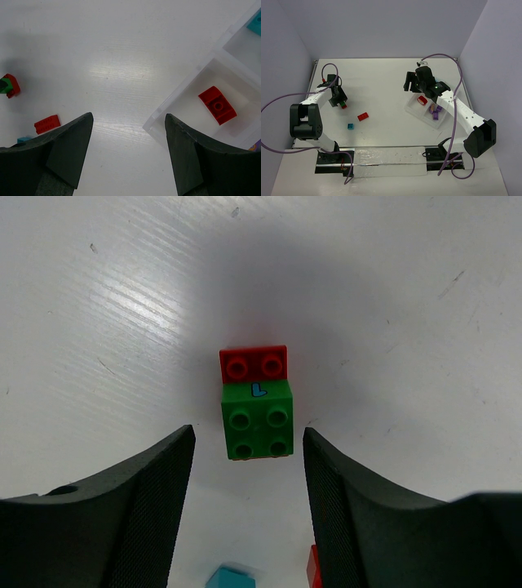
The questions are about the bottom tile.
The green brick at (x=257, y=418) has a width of 0.030 m.
